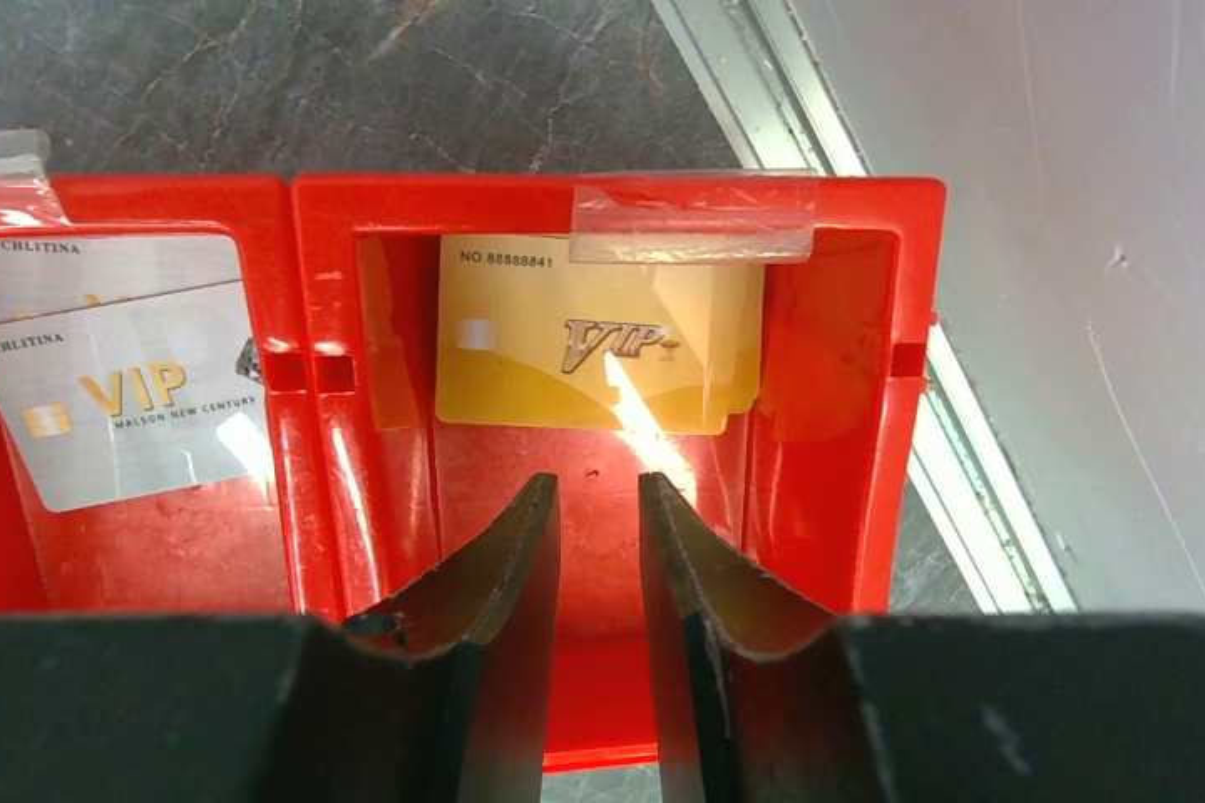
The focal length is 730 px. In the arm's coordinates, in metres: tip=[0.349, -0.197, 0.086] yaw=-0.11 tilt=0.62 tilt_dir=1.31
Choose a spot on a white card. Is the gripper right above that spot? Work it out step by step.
White card: pixel (128, 393)
Going straight down, the gripper lands at: (578, 404)
Offset right in the picture ≈ -0.123 m
Offset up in the picture ≈ 0.006 m
Picture right, in the arm's axes = (cos(yaw), sin(yaw)) = (cos(-0.11), sin(-0.11)) = (0.994, -0.110)
Picture up, in the arm's axes = (-sin(yaw), cos(yaw)) = (0.110, 0.994)
Move = offset right × picture right + offset up × picture up = -0.123 × (0.994, -0.110) + 0.006 × (0.110, 0.994) = (-0.122, 0.019) m
New position = tip + move = (0.349, -0.197) + (-0.122, 0.019) = (0.227, -0.178) m
Distance to move = √((-0.122)² + 0.019²) = 0.123 m
Lined up (within 0.02 m)? 0.123 ≥ 0.02, so no
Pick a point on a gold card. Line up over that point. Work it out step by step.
Gold card: pixel (591, 347)
Going straight down, the gripper lands at: (578, 404)
Offset right in the picture ≈ 0.004 m
Offset up in the picture ≈ 0.018 m
Picture right, in the arm's axes = (cos(yaw), sin(yaw)) = (cos(-0.11), sin(-0.11)) = (0.994, -0.110)
Picture up, in the arm's axes = (-sin(yaw), cos(yaw)) = (0.110, 0.994)
Move = offset right × picture right + offset up × picture up = 0.004 × (0.994, -0.110) + 0.018 × (0.110, 0.994) = (0.006, 0.017) m
New position = tip + move = (0.349, -0.197) + (0.006, 0.017) = (0.355, -0.180) m
Distance to move = √(0.006² + 0.017²) = 0.018 m
Already lined up (within 0.02 m)? 0.018 < 0.02, so yes
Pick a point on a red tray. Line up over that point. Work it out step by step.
Red tray: pixel (794, 480)
Going straight down, the gripper lands at: (578, 404)
Offset right in the picture ≈ 0.055 m
Offset up in the picture ≈ -0.015 m
Picture right, in the arm's axes = (cos(yaw), sin(yaw)) = (cos(-0.11), sin(-0.11)) = (0.994, -0.110)
Picture up, in the arm's axes = (-sin(yaw), cos(yaw)) = (0.110, 0.994)
Move = offset right × picture right + offset up × picture up = 0.055 × (0.994, -0.110) + (-0.015) × (0.110, 0.994) = (0.053, -0.021) m
New position = tip + move = (0.349, -0.197) + (0.053, -0.021) = (0.402, -0.218) m
Distance to move = √(0.053² + (-0.021)²) = 0.057 m
Already lined up (within 0.02 m)? 0.057 ≥ 0.02, so no
